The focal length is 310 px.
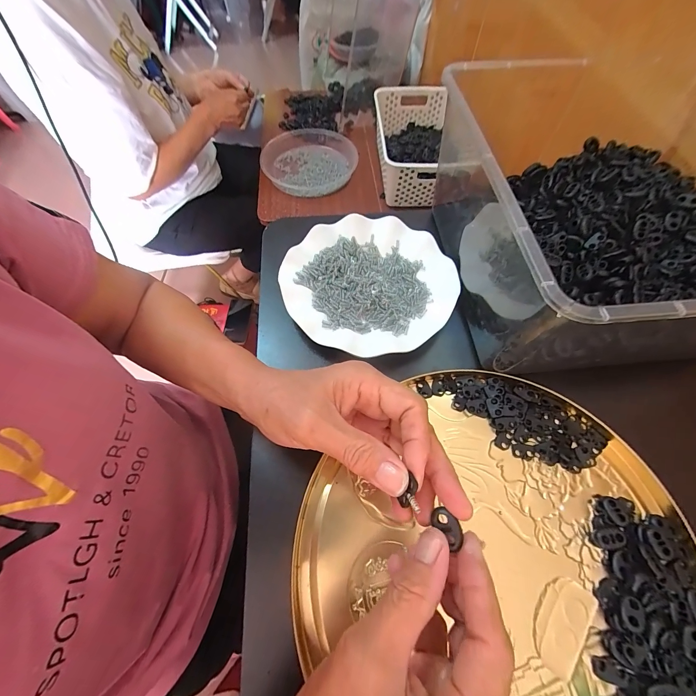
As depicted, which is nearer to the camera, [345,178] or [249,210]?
[345,178]

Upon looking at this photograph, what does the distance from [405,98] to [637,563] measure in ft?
3.241

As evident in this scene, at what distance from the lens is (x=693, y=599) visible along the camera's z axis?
8.75 inches

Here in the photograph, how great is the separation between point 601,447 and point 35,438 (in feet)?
1.352

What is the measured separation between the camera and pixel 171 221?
0.830 m

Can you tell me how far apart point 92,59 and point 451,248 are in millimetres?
730

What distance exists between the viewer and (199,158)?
0.807 meters

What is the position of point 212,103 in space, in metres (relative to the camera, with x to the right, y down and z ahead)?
(-0.335, -0.606, 0.759)

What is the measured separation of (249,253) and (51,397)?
0.834m

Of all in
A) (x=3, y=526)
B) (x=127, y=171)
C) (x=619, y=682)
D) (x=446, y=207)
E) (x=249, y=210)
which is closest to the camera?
(x=3, y=526)

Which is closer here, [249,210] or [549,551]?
[549,551]

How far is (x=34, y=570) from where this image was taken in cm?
16.4

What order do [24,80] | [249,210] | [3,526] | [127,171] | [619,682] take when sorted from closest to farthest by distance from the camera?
[3,526], [619,682], [24,80], [127,171], [249,210]

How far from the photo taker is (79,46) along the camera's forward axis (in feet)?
1.744

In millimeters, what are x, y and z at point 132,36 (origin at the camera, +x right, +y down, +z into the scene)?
(-456, -659, 649)

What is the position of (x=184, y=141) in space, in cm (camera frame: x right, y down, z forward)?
(-41.7, -53.0, 78.5)

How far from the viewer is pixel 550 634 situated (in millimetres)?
216

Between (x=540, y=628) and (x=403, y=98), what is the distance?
103.0 centimetres

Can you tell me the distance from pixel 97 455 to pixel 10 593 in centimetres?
7.1

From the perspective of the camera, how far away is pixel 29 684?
0.497 ft

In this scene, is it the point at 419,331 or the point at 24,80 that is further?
the point at 24,80

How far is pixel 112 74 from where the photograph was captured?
1.895 ft

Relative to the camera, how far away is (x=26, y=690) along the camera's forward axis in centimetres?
15.1
